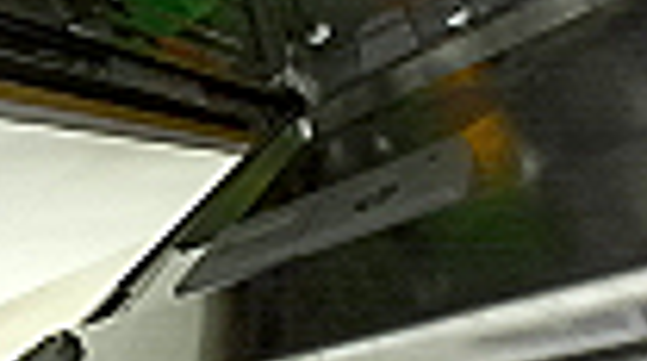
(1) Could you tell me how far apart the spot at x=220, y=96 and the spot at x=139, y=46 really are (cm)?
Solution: Roughly 13.0 centimetres.
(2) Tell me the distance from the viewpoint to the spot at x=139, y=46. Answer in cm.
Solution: Roughly 65.7 centimetres.
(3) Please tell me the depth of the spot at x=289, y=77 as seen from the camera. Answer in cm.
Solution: Roughly 74.7 centimetres.
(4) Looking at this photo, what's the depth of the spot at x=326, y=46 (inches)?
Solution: Roughly 29.3 inches.
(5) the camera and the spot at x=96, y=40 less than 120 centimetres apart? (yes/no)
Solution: Yes.
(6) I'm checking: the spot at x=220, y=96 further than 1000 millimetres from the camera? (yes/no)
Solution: No.
